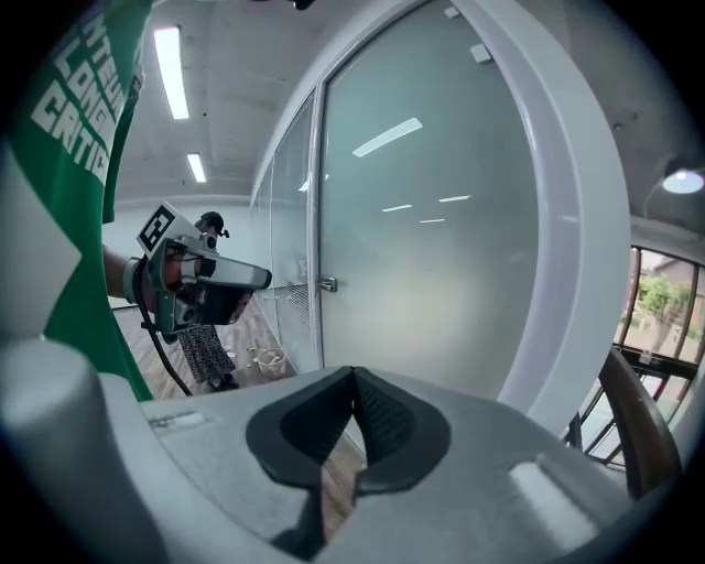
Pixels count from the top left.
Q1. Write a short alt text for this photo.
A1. Gripper facing a frosted glass door

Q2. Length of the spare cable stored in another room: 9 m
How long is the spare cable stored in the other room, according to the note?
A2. The spare cable is 9 m long.

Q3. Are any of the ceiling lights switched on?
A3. Yes, they are lit.

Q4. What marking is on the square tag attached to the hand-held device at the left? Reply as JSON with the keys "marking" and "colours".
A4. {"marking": "blocky square code", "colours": ["black", "white"]}

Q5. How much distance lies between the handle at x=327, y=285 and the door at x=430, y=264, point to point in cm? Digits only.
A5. 53.1

